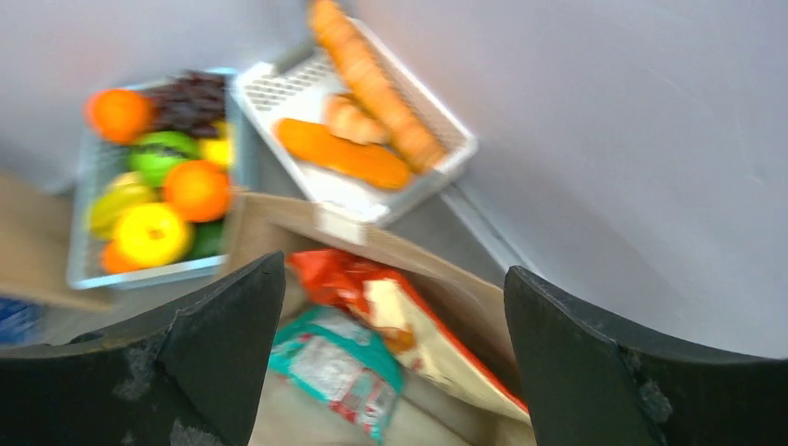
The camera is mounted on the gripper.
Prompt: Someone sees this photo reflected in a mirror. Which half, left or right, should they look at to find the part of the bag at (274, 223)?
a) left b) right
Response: b

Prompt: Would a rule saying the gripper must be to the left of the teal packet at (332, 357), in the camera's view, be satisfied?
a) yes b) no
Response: b

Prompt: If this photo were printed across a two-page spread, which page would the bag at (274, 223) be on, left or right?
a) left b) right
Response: a

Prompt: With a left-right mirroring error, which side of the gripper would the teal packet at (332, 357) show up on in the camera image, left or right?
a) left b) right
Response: b

